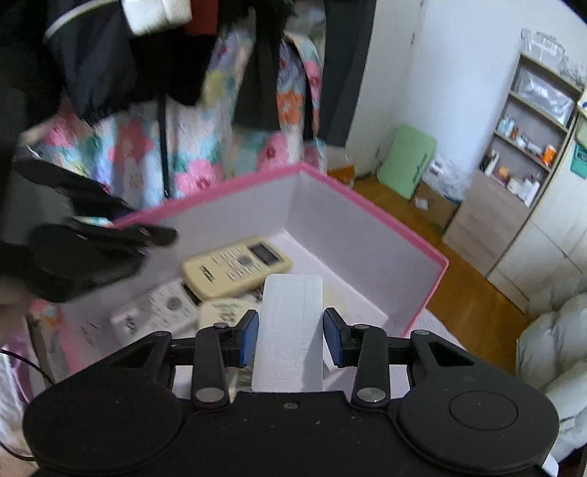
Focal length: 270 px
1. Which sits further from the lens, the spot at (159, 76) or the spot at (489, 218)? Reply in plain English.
That's the spot at (489, 218).
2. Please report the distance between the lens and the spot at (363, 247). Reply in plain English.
The spot at (363, 247) sits about 0.294 meters away.
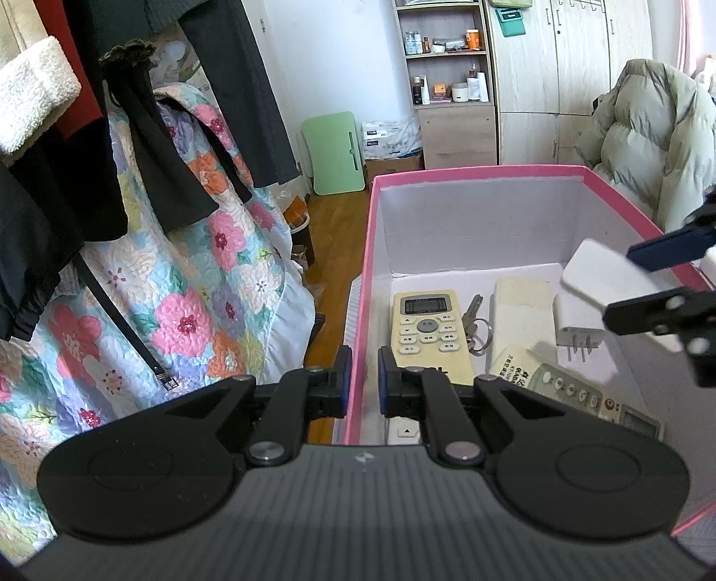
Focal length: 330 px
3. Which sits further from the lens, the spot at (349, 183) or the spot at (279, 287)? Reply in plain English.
That's the spot at (349, 183).
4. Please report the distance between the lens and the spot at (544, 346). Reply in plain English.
The spot at (544, 346) sits about 0.214 meters away.
